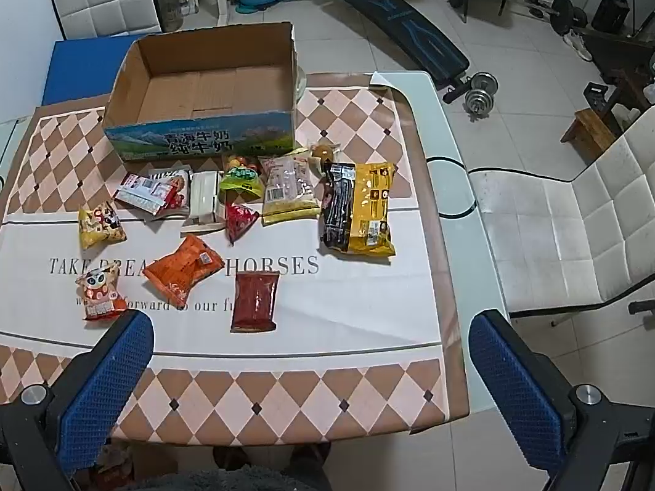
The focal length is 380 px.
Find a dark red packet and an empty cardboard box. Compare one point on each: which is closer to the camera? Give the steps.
Dark red packet: at (256, 300), depth ≈ 55.6 cm
Empty cardboard box: at (206, 90), depth ≈ 78.0 cm
Depths: 55.6 < 78.0
Answer: dark red packet
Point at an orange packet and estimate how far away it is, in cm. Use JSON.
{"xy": [183, 269], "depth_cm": 55.5}
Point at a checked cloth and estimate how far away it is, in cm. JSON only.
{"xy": [289, 389], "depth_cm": 50.2}
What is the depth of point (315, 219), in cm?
63.7
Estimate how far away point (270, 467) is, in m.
1.017
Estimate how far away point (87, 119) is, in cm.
75.7
